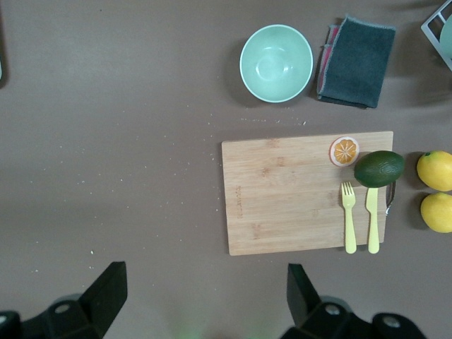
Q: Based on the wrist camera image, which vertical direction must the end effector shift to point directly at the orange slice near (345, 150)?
Up

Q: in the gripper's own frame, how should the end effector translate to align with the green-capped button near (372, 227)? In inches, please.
Not in view

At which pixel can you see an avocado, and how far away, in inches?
(379, 167), 18.5in

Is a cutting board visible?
Yes

